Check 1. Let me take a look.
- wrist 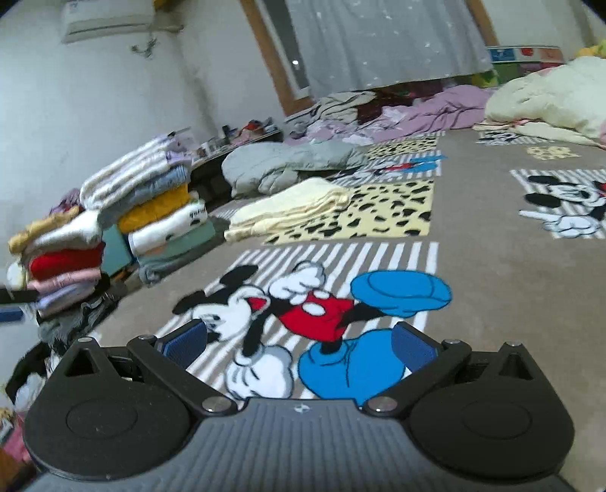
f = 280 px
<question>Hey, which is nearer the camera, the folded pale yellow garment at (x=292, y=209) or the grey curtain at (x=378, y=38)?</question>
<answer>folded pale yellow garment</answer>
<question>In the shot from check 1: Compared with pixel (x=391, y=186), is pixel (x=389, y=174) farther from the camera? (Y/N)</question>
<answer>Y</answer>
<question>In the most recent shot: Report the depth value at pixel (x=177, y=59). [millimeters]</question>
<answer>1870</answer>
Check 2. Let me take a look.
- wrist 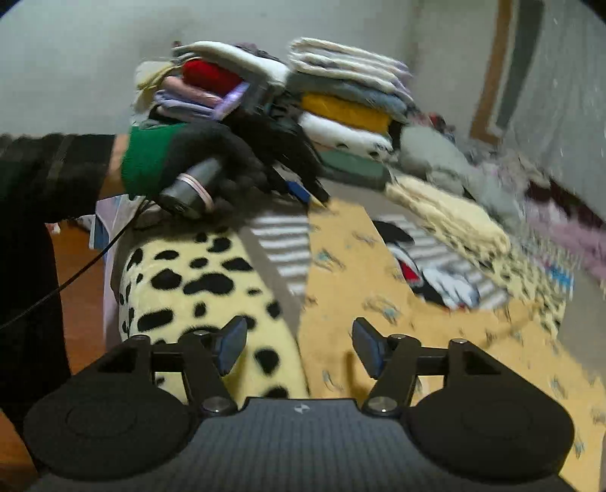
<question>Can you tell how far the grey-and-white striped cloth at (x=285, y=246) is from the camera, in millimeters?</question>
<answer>284</answer>
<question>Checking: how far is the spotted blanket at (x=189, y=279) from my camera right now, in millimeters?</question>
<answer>216</answer>
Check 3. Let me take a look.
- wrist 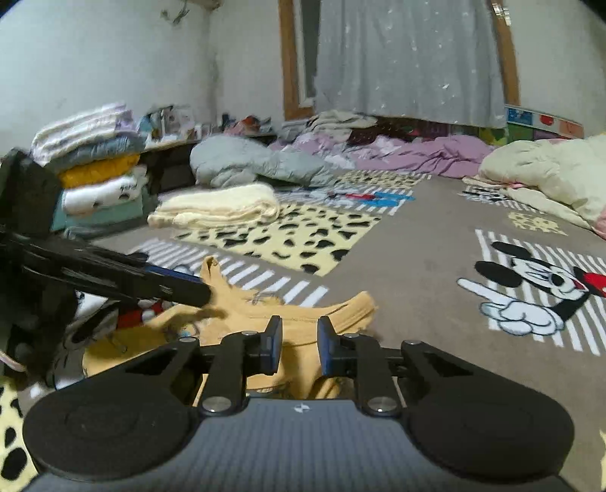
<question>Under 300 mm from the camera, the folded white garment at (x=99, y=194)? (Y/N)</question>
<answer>N</answer>
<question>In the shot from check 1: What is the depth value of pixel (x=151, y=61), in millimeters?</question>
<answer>1669</answer>
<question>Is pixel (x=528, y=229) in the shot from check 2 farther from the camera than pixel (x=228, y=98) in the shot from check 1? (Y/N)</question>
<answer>N</answer>
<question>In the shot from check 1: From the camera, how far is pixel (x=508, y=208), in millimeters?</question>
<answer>333</answer>
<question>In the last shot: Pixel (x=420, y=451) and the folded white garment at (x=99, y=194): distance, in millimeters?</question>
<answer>625</answer>
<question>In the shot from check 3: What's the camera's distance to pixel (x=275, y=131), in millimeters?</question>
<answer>1926</answer>
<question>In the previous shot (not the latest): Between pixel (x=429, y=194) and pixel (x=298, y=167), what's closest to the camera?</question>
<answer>pixel (x=298, y=167)</answer>
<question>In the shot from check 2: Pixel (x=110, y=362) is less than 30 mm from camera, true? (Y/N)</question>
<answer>N</answer>
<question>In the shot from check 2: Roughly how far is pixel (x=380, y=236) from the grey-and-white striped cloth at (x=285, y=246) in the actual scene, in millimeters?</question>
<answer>150</answer>
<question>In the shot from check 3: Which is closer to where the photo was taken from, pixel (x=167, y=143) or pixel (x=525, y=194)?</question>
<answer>pixel (x=525, y=194)</answer>
